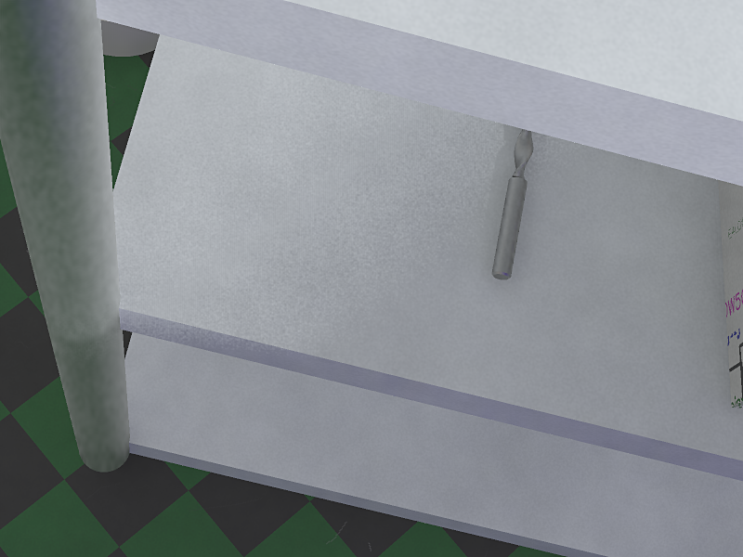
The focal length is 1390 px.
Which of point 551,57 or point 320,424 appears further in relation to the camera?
point 320,424

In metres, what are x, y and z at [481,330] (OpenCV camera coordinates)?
(0.027, 0.013, 0.335)

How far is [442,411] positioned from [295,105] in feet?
0.58

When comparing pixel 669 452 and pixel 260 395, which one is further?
pixel 260 395

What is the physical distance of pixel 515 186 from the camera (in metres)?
0.34

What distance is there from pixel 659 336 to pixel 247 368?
184mm

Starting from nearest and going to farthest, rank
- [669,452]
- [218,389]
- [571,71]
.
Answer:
[571,71]
[669,452]
[218,389]

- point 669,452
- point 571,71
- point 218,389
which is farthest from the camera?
point 218,389

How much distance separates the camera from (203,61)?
1.137 feet

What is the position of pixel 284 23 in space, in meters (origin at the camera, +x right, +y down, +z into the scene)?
(-0.012, -0.034, 0.184)

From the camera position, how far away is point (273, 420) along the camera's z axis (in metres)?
0.48

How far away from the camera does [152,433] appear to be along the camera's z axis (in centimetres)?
47.3

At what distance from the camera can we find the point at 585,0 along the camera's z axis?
185 mm

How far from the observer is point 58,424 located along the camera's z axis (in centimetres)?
48.7

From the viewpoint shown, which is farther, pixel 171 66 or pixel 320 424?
pixel 320 424

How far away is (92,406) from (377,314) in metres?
0.10

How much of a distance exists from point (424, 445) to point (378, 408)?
21mm

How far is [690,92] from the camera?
18.3cm

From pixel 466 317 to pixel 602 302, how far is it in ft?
0.11

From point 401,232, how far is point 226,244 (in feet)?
0.14

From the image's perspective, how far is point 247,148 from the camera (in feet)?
1.12

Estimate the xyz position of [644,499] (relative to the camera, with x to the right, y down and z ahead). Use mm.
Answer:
(96, 78, 491)

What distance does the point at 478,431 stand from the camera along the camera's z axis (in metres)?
0.49
